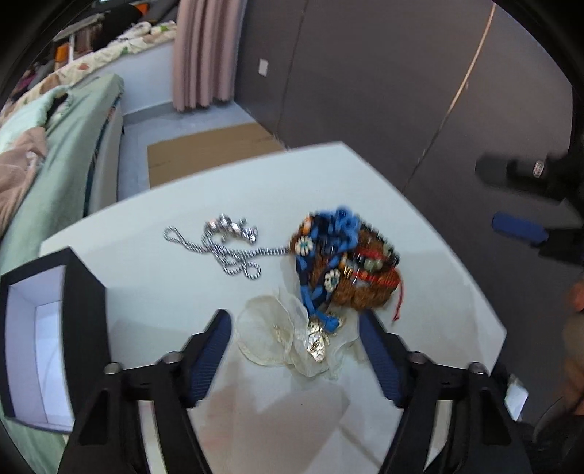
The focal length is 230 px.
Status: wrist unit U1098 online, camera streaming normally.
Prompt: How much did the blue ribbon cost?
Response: I can't tell its price from the photo.

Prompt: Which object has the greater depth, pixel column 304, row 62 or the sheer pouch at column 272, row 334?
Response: pixel column 304, row 62

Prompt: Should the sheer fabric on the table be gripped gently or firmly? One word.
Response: Gently

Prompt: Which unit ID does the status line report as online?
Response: U1098

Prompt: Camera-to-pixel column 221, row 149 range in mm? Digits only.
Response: 977

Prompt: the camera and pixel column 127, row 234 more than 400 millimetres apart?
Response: No

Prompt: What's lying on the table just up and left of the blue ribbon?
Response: A silver chain

